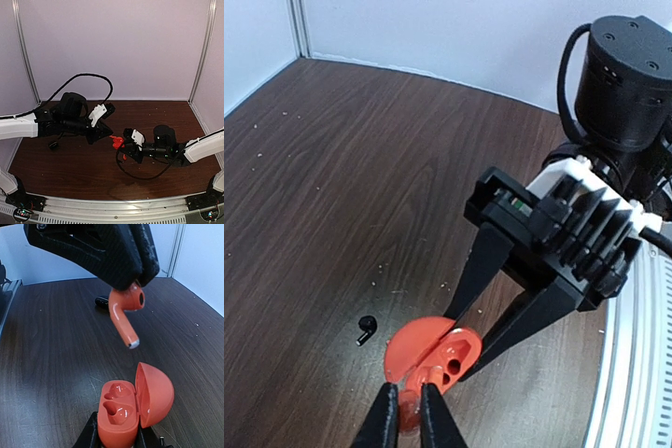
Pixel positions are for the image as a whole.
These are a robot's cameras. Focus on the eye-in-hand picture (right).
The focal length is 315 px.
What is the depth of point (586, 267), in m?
0.078
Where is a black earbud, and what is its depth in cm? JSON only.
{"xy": [367, 327], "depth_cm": 30.6}
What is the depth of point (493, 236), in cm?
15.4
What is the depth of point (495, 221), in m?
0.154
